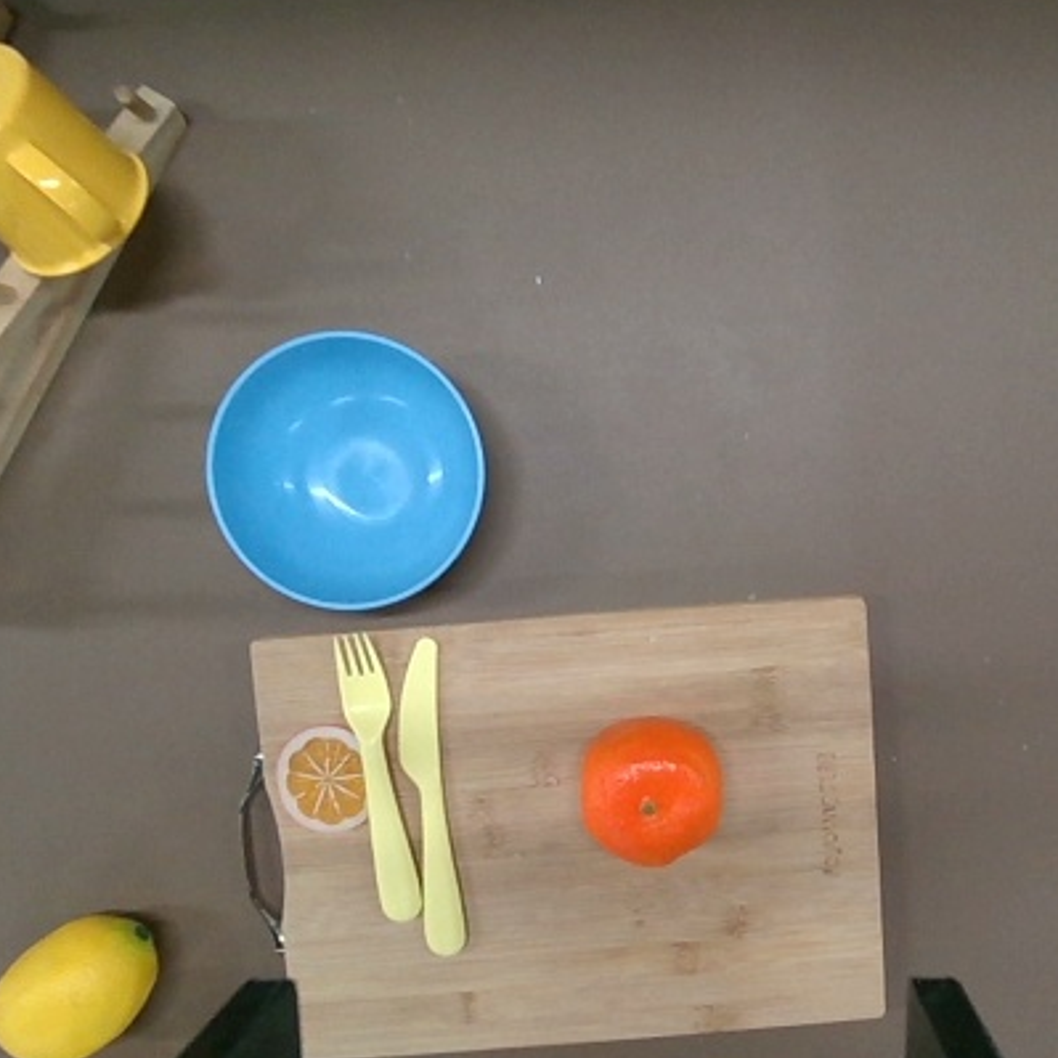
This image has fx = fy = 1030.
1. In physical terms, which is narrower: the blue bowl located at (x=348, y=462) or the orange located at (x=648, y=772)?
the orange
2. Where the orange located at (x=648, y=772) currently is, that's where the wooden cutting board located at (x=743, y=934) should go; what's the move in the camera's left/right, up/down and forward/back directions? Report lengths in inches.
left 2.0 inches, up 3.9 inches, back 2.7 inches
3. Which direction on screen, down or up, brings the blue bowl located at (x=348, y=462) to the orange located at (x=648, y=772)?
down
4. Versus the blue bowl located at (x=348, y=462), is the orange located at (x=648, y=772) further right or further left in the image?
right
